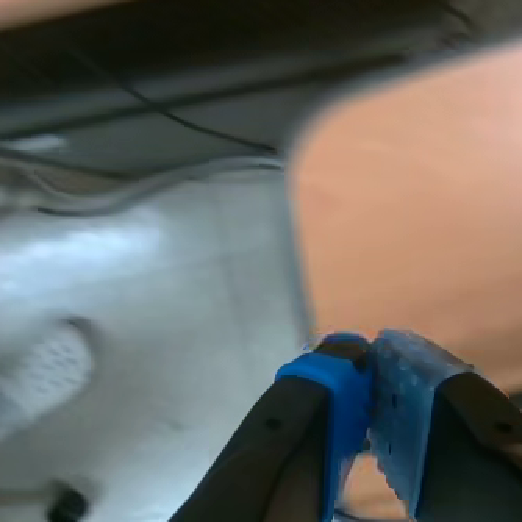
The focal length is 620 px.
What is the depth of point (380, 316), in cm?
33.4
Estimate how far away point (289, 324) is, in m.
1.129
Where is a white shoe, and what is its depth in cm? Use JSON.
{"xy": [47, 375], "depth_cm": 110.6}
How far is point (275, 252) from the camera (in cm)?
110.9
